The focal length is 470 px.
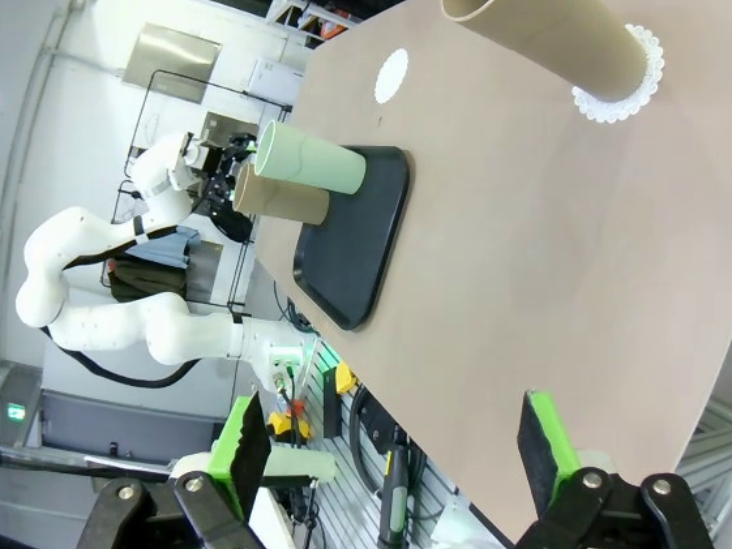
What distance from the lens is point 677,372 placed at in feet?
0.85

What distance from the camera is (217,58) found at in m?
3.95

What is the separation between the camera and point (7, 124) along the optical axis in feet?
9.04

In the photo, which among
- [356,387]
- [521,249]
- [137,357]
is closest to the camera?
[521,249]

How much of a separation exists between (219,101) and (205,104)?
14.0 cm

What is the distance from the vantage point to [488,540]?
0.53 meters

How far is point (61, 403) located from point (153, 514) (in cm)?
518.9

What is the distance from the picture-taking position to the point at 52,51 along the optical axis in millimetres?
3148

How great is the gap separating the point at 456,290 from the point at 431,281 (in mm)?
48

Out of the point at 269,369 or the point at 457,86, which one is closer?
the point at 457,86

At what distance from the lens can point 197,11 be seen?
12.294 feet

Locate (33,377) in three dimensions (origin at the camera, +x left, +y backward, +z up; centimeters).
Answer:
(342.8, -392.6, -105.0)

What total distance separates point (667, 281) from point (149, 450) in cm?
534.1

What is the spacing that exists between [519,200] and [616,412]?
215 mm

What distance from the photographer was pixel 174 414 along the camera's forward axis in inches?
181.55

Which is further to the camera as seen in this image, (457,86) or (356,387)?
(356,387)

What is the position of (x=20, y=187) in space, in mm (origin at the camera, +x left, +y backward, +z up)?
(3176, -3458, 795)

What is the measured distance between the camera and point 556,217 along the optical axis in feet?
1.24

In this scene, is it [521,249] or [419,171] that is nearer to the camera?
[521,249]

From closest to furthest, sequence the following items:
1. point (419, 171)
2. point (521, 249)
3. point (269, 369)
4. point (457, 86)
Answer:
point (521, 249)
point (457, 86)
point (419, 171)
point (269, 369)

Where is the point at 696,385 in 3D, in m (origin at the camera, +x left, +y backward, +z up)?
(-0.210, -0.244, -0.071)

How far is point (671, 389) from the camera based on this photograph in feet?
0.85

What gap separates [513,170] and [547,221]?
0.07 metres
